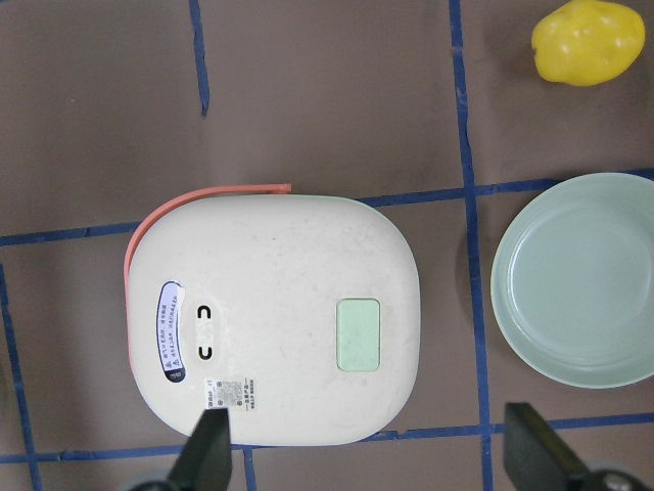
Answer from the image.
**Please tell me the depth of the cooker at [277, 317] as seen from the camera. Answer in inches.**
That's 11.3 inches.

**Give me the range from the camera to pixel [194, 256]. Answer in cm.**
Around 28.7 centimetres.

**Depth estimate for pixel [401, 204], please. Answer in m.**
Depth: 0.458 metres.

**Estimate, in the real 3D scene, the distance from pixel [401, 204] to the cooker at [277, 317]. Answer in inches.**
Around 8.5 inches.

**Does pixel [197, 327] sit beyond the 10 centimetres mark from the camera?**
Yes

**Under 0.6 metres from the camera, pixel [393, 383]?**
Yes

